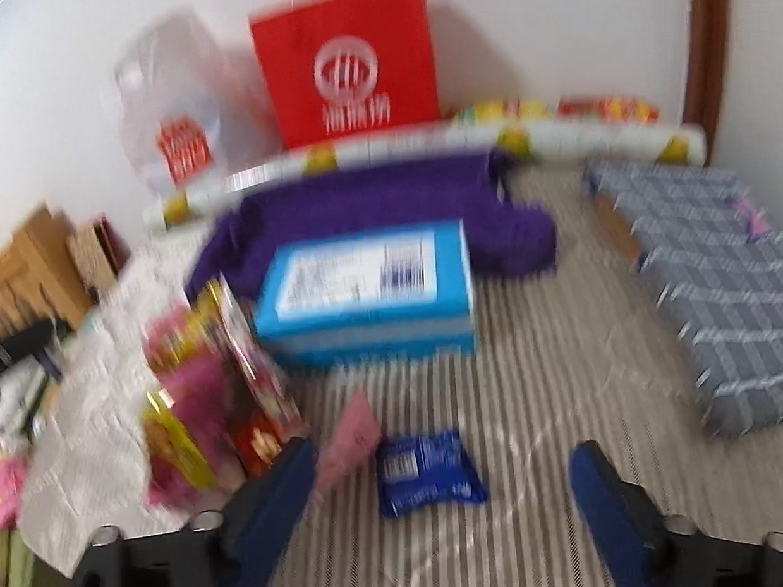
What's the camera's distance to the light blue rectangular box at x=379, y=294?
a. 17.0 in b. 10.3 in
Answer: b
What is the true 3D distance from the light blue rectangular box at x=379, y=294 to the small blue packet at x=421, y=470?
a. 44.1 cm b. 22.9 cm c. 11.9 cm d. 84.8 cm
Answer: c
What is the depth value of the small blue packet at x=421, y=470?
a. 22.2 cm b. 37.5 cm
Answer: a
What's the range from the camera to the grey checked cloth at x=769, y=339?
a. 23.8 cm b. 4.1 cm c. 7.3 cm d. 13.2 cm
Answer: a
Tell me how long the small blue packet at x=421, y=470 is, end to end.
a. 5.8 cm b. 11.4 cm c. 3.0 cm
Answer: a
